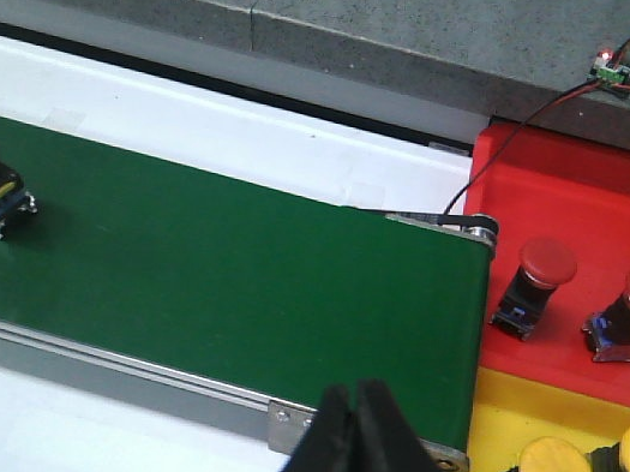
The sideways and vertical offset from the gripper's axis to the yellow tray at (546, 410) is 12.7 cm to the right and 15.7 cm down.
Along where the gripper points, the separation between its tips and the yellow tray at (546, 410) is 24.1 cm.
